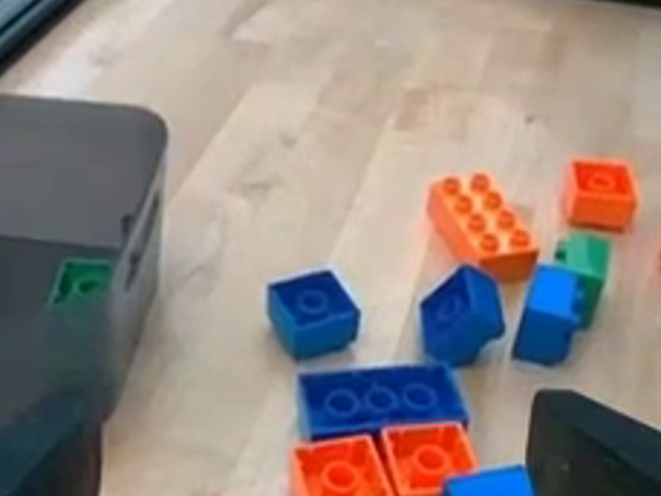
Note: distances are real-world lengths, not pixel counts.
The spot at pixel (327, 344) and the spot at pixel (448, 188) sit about 12 centimeters from each other.
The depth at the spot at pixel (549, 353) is 43 centimeters.
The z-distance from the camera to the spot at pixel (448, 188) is 50 centimeters.
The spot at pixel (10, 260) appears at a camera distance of 46 centimeters.
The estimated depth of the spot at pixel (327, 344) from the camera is 43 centimeters.
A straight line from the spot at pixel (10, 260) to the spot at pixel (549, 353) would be 27 centimeters long.
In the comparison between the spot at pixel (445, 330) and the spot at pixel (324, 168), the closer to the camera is the spot at pixel (445, 330).
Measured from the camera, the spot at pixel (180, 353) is 42 centimeters away.
